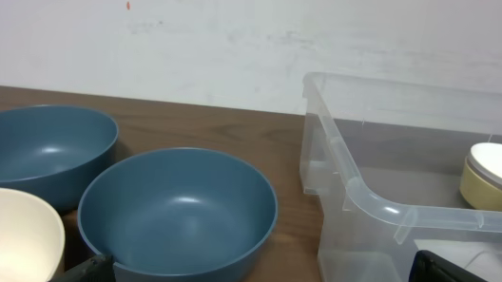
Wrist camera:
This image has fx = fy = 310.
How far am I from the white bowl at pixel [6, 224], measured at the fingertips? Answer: roughly 0.265 meters
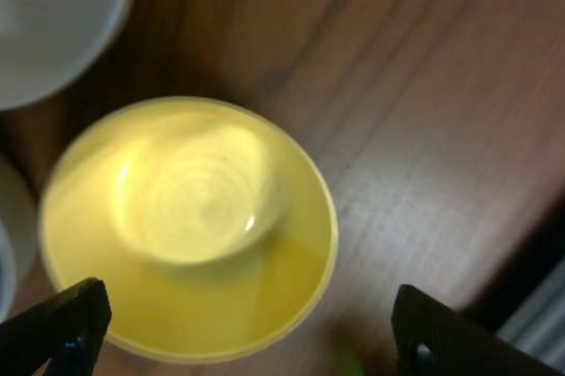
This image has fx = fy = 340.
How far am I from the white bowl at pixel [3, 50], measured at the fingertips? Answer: roughly 0.157 meters
